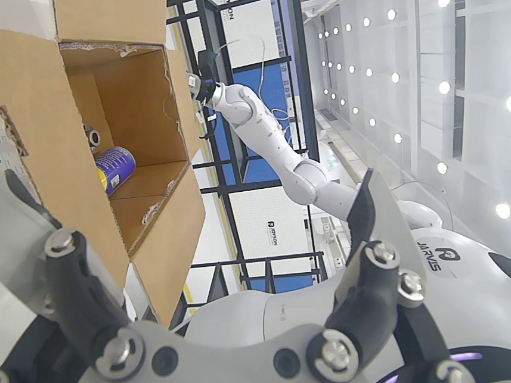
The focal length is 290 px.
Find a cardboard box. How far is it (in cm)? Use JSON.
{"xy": [107, 71], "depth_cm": 53.1}
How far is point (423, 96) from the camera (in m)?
4.73
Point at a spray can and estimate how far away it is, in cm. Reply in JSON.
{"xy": [115, 165], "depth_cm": 46.5}
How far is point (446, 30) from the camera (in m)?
4.19
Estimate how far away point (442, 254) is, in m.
0.44
